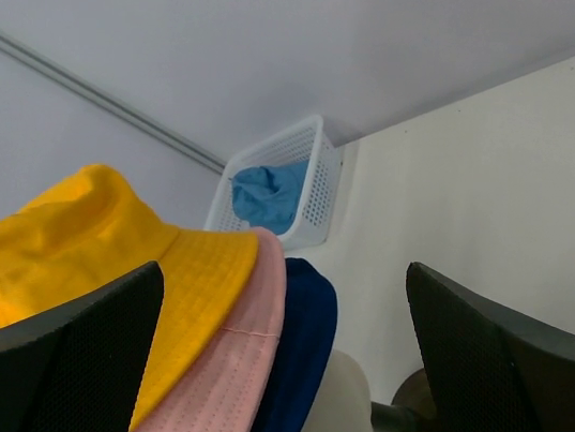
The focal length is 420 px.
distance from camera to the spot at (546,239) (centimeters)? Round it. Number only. 48
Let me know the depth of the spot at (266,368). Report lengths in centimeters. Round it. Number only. 21
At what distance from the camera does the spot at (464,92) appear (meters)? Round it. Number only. 0.67
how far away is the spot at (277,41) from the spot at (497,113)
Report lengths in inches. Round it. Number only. 14
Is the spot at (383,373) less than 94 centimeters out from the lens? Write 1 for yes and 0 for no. 1
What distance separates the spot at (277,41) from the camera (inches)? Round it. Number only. 26
